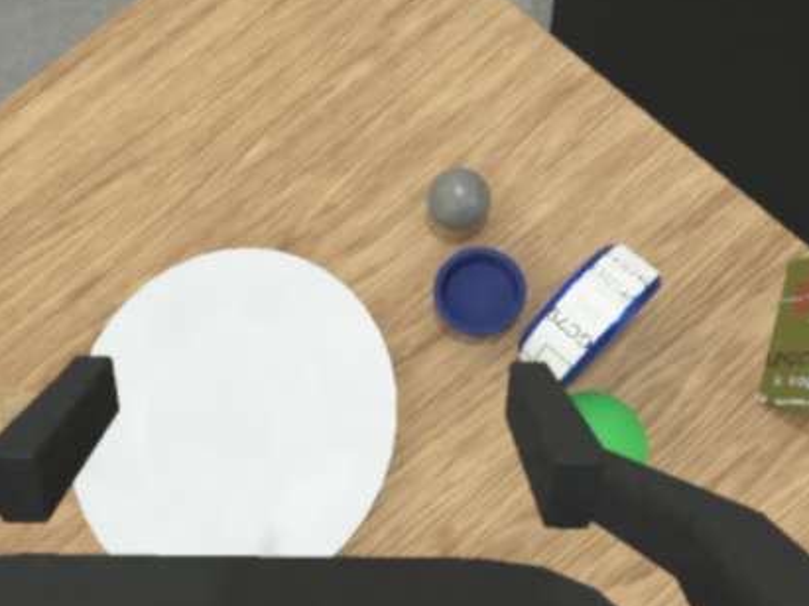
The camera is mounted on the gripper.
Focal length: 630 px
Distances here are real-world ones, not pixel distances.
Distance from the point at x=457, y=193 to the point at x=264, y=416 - 19.1 centimetres
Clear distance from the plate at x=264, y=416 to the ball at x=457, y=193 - 7.2 centimetres
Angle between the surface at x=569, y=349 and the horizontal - 41°
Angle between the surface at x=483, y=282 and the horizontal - 0°
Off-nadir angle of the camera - 17°
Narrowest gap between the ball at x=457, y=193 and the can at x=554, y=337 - 7.3 centimetres
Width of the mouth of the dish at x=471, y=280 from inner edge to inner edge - 4.9 centimetres
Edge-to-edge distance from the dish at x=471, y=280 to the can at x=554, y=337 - 1.4 centimetres
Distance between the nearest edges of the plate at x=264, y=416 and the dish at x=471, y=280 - 4.0 centimetres
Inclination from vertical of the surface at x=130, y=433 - 70°
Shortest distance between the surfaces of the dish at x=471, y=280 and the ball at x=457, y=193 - 1.2 centimetres
